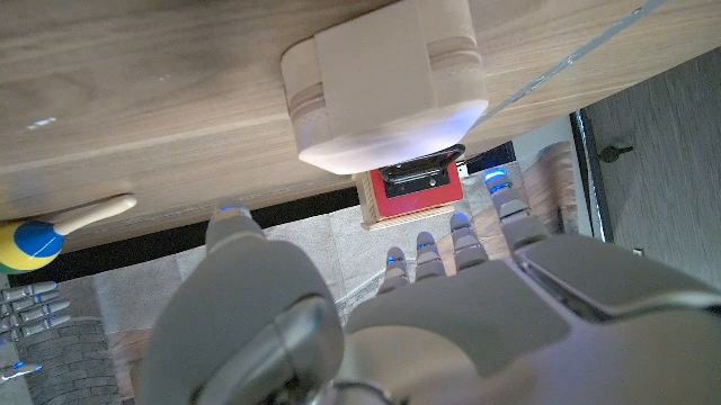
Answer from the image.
Operator: Tell me the distance from the viewpoint to the point near column 383, row 83. [mm] Answer in a sentence.
Robot: The camera is separated from the point near column 383, row 83 by 110 mm.
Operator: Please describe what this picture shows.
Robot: A robotic hand with grey fingers is positioned near a pale wooden box with a red-lined compartment on a wooden table, with a colourful maraca lying to the left.
Operator: depth of point column 301, row 174
[mm] Answer in a sentence.
Robot: From the lens, point column 301, row 174 is about 427 mm away.
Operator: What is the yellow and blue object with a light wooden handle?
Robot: A maraca.
Operator: Would you say point column 87, row 129 or the drawer near column 411, row 192 is farther from the camera? Answer in a sentence.
Robot: From the camera's viewpoint, the farther of point column 87, row 129 and the drawer near column 411, row 192 is the drawer near column 411, row 192.
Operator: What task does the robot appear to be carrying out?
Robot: Opening or closing a small drawer.
